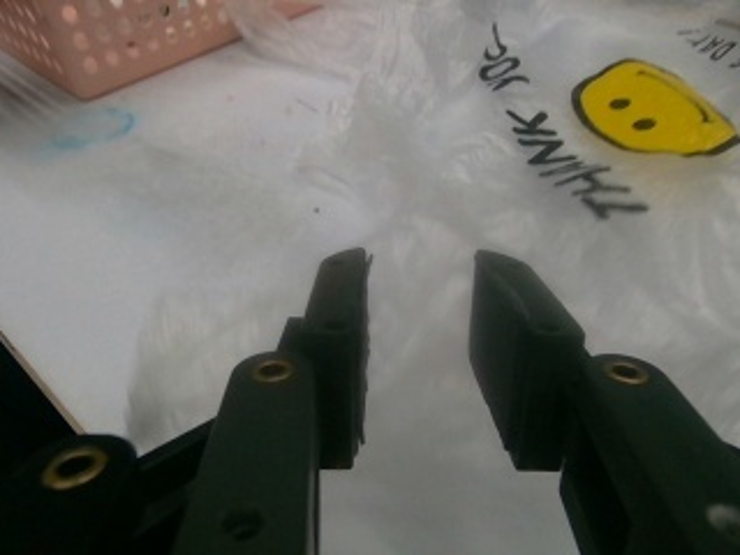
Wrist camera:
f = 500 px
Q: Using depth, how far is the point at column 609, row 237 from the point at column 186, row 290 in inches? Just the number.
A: 7.5
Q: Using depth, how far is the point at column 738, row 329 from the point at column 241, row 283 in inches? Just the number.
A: 7.9
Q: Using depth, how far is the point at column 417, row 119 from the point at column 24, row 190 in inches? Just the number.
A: 8.7
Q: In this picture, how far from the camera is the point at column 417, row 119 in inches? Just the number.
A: 11.9
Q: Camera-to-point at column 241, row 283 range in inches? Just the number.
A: 8.6
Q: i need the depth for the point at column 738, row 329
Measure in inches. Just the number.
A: 7.4
